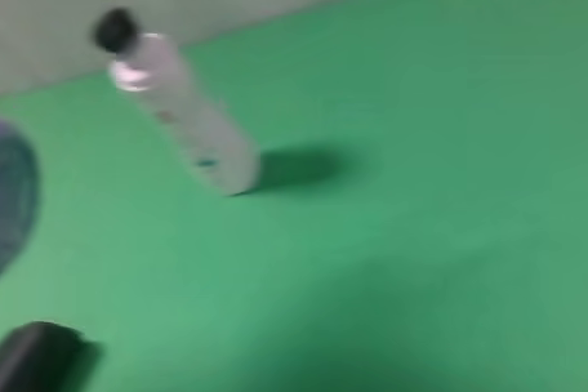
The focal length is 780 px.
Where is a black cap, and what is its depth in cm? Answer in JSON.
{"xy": [115, 29], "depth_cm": 41.3}
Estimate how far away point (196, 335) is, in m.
0.496
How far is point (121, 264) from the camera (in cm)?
55.7
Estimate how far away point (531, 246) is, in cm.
43.8
